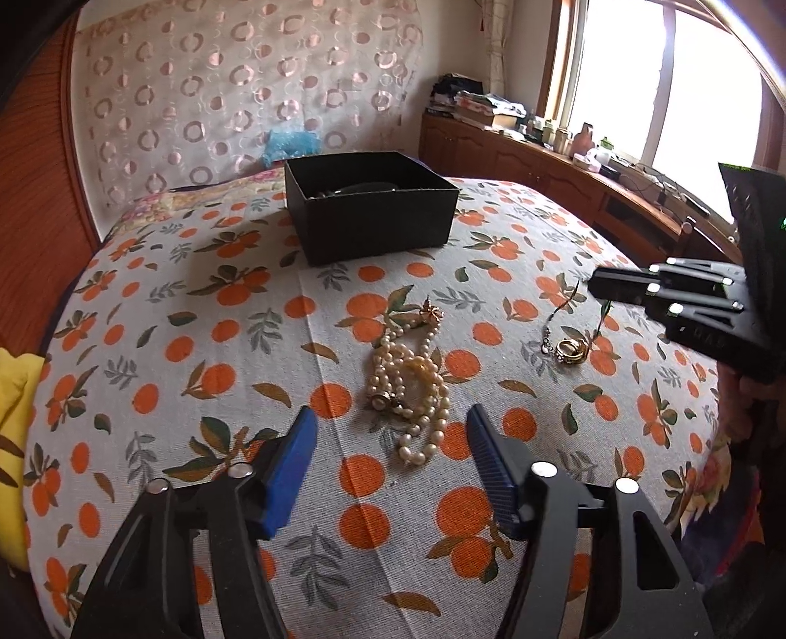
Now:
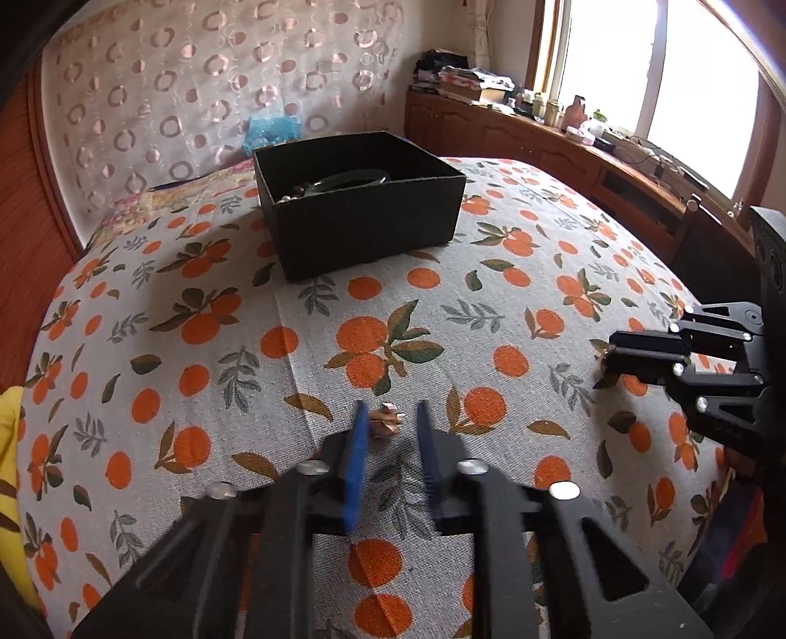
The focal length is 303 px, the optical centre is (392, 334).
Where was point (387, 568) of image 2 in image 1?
[371, 481]
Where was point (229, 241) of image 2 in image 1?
[259, 232]
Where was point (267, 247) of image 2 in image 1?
[292, 240]
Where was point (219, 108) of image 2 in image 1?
[241, 118]
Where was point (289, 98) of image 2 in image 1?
[309, 113]
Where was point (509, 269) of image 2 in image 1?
[494, 268]
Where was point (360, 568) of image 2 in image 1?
[348, 479]
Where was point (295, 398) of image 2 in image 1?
[310, 346]
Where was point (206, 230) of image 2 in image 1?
[238, 222]
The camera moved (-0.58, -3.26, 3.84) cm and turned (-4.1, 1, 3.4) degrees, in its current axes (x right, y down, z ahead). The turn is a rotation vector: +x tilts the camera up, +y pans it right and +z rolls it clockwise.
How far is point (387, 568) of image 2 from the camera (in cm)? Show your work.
Same point in image 1: (371, 481)
Lens distortion: too large to triangulate
Depth by eye ≈ 9.1 cm
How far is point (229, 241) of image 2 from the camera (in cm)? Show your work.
Same point in image 1: (259, 232)
Lens distortion: too large to triangulate
Depth by eye ≈ 21.0 cm
